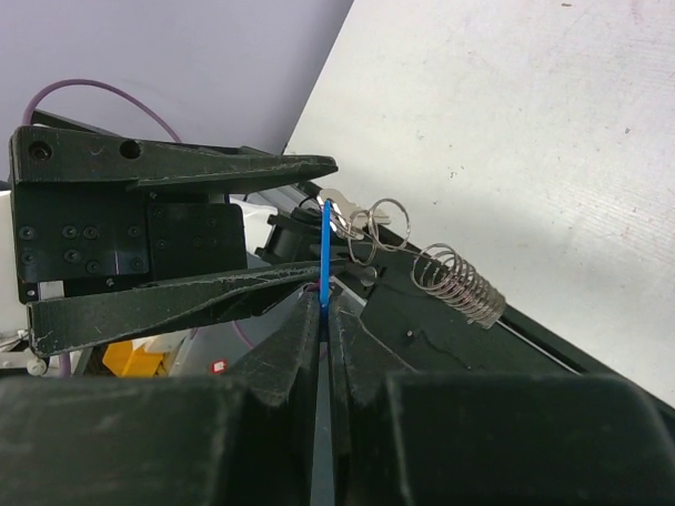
**Question:** What is the depth value of the point at (66, 160)? Use centimetres.
**Answer:** The camera is separated from the point at (66, 160) by 17.0 cm.

**Question:** Find the distance between the point at (292, 363) and the point at (283, 135). Use centimetres.
**Answer:** Measured point to point, the point at (292, 363) and the point at (283, 135) are 84.4 cm apart.

**Question:** Can you tell me whether the point at (567, 201) or the point at (294, 277) is closer to the camera?
**Answer:** Depth-wise, of the point at (567, 201) and the point at (294, 277), the nearer is the point at (294, 277).

**Question:** Does the camera see the point at (485, 158) at a greater distance than the point at (292, 363)?
**Answer:** yes

**Question:** Could you estimate how far the point at (283, 135) is from the camera? Use centimetres.
**Answer:** The image puts the point at (283, 135) at a depth of 88.1 cm.

**Question:** From this vantage point, how far off is the point at (230, 176)? Use centimetres.
**Answer:** From where the picture was taken, the point at (230, 176) is about 17.5 cm away.

